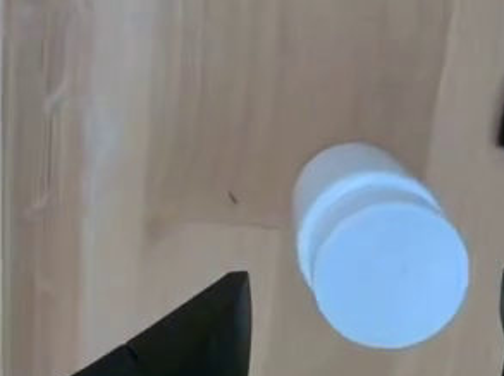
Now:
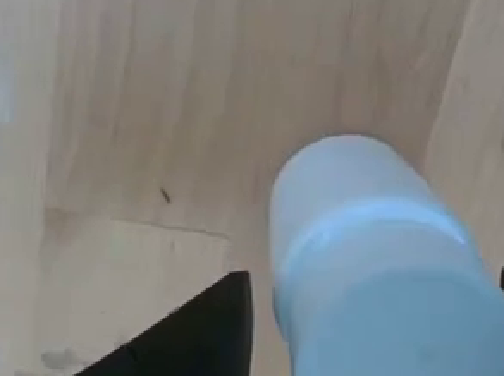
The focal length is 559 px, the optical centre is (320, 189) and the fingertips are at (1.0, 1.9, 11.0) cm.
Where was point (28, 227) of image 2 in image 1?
[132, 235]
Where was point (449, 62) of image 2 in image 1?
[439, 80]
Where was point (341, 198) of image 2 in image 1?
[336, 178]
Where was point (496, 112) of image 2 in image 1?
[480, 113]
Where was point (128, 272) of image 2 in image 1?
[207, 263]
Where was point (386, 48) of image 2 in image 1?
[388, 72]
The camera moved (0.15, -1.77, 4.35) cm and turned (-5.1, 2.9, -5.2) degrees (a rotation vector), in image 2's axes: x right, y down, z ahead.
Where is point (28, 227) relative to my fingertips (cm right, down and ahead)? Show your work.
Same point in image 1: (132, 235)
Lens distortion: small
Corrected for the turn = (132, 235) rotated by (5.1, -2.9, 5.2) degrees = (99, 167)
Shift in x = 99 - 28 = 71 px
Pixels from centre = 99 - 320 = -221 px
Depth = (focal length * move right - pixels from centre * move ahead) / shift = (559 * 0.15 - (-221) * 4.35) / 71 = (83.85 - (-961.35)) / 71 = 1045.2 / 71 = 14.7 cm
Right of the camera = (x - centre x) * depth / focal length = (28 - 320) * 14.7 / 559 = -7.7 cm
Down from the camera = (y - centre y) * depth / focal length = (227 - 189) * 14.7 / 559 = 1.0 cm
Offset = (right, down, depth) - fingertips = (-7.7, 1.0, 14.7) - (1.0, 1.9, 11.0) = (-8.7, -0.9, 3.7) cm
Between the fingers? no
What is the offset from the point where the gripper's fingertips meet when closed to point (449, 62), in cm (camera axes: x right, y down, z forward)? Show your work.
Same point in image 1: (439, 80)
Lens distortion: small
Corrected for the turn = (439, 80) rotated by (5.1, -2.9, 5.2) degrees = (424, 39)
Shift in x = 424 - 449 = -25 px
Pixels from centre = 424 - 320 = 104 px
Depth = (focal length * move right - pixels from centre * move ahead) / shift = (559 * 0.15 - 104 * 4.35) / (-25) = (83.85 - 452.4) / (-25) = -368.55 / (-25) = 14.7 cm
Right of the camera = (x - centre x) * depth / focal length = (449 - 320) * 14.7 / 559 = 3.4 cm
Down from the camera = (y - centre y) * depth / focal length = (62 - 189) * 14.7 / 559 = -3.3 cm
Offset = (right, down, depth) - fingertips = (3.4, -3.3, 14.7) - (1.0, 1.9, 11.0) = (2.4, -5.2, 3.7) cm
Between the fingers? no
